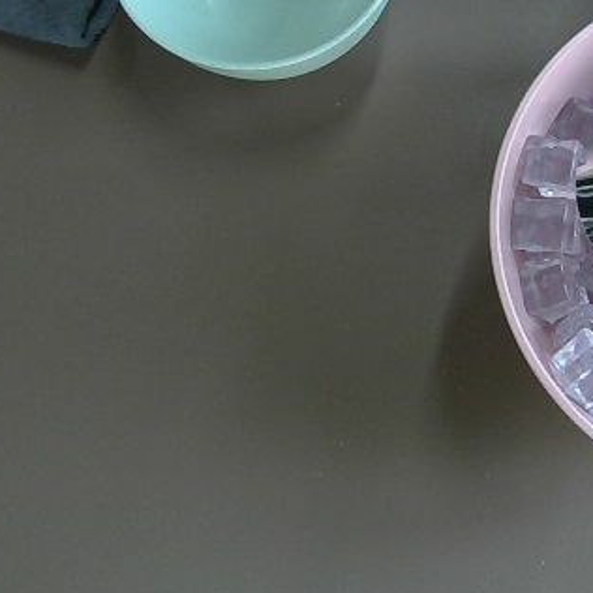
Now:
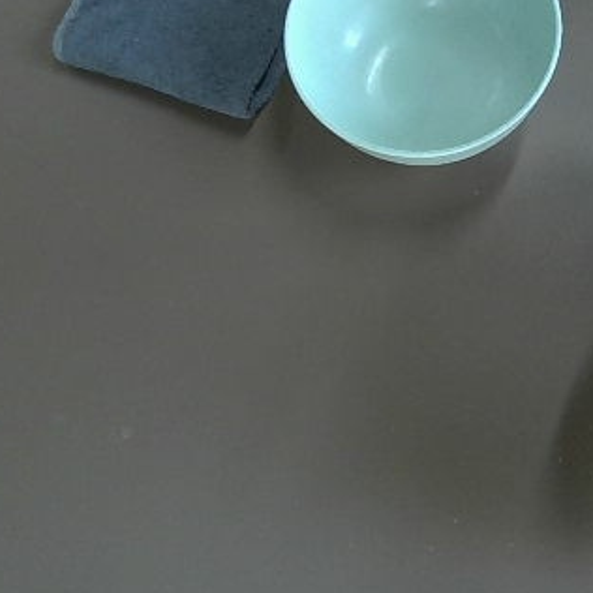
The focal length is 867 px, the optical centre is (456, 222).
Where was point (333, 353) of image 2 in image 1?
[200, 287]
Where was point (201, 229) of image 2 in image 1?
[47, 171]
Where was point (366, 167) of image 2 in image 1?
[220, 89]
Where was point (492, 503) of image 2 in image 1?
[379, 422]
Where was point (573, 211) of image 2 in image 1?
[441, 115]
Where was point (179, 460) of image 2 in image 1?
[46, 415]
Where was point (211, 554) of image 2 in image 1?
[90, 507]
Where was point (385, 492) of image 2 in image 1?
[268, 423]
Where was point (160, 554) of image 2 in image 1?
[36, 513]
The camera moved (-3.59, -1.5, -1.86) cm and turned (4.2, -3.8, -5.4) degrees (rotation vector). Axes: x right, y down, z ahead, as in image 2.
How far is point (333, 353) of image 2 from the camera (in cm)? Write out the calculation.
Match in image 1: (200, 287)
Lens distortion: small
Corrected for the turn = (200, 287) rotated by (-4.2, 3.8, 5.4) degrees = (252, 328)
Disparity in x = 252 − 333 = -81 px
Pixels from centre = 252 − 456 = -204 px
Depth = (focal length × move right − pixels from centre × move ahead) / disparity = (867 × (-3.59) − (-204) × (-1.86)) / (-81) = (-3112.53 − 379.44) / (-81) = -3491.97 / (-81) = 43.1 cm
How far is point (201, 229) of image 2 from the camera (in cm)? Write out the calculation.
Match in image 1: (47, 171)
Lens distortion: small
Corrected for the turn = (47, 171) rotated by (-4.2, 3.8, 5.4) degrees = (120, 201)
Disparity in x = 120 − 201 = -81 px
Pixels from centre = 120 − 456 = -336 px
Depth = (focal length × move right − pixels from centre × move ahead) / disparity = (867 × (-3.59) − (-336) × (-1.86)) / (-81) = (-3112.53 − 624.96) / (-81) = -3737.49 / (-81) = 46.1 cm
